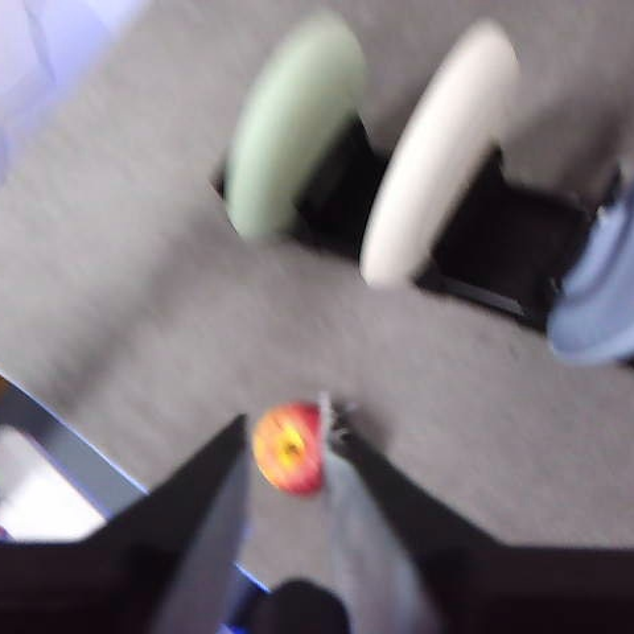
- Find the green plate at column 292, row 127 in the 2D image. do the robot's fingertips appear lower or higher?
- lower
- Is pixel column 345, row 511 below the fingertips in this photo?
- yes
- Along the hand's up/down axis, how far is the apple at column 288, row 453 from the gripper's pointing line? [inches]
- 7.2 inches down
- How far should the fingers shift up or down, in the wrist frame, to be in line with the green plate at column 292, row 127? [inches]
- 1.6 inches up
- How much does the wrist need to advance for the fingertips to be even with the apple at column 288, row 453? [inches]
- 10.1 inches
